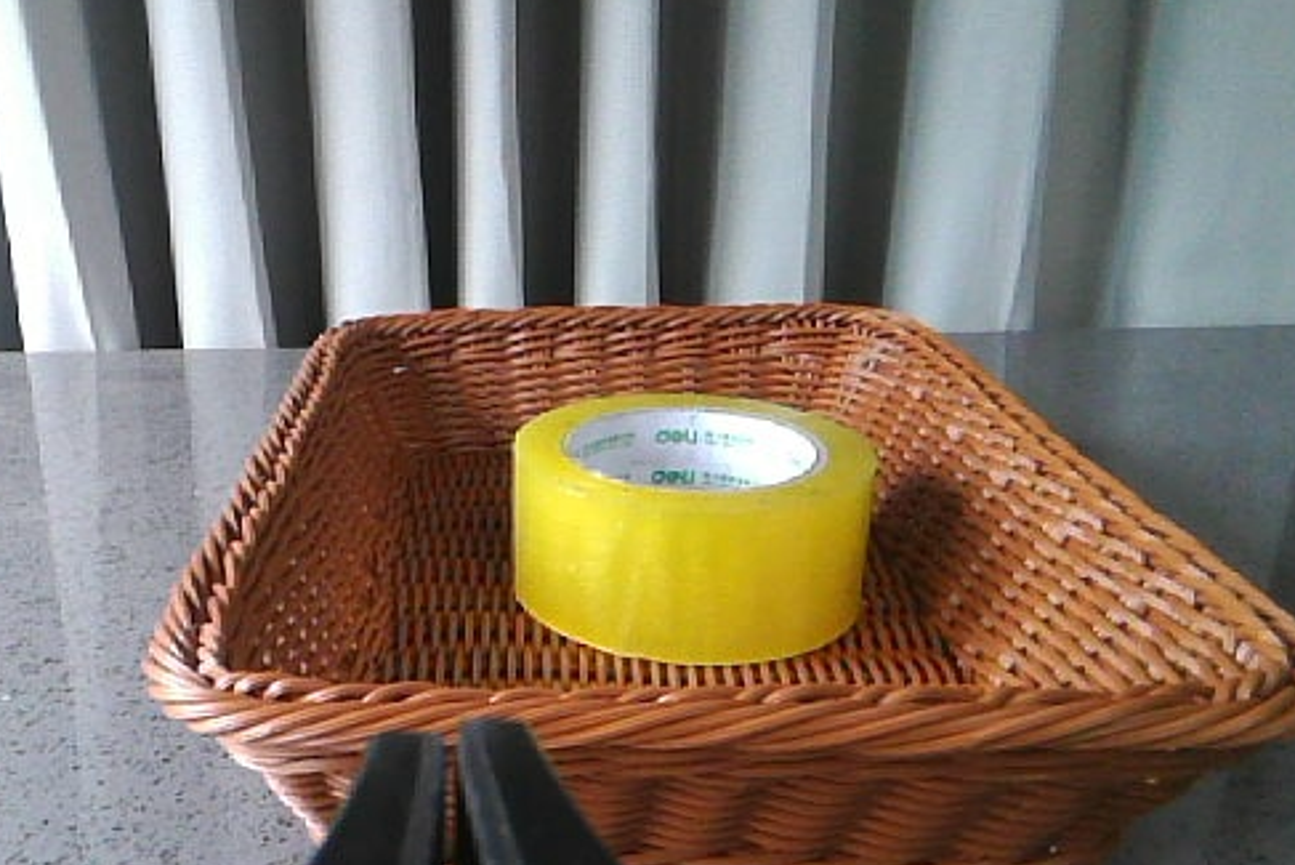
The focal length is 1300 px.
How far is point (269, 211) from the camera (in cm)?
76.6
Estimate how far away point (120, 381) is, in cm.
70.6
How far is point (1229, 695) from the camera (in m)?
0.255
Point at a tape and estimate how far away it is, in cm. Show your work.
Pixel: (690, 525)
Opposite edges: (514, 529), (868, 529)
Apparent span = 868 - 514 = 354 px
Real span ≈ 10.5 cm
Distance from the camera = focal length · real span / apparent span = 1300 · 10.5 / 354 = 38.6 cm
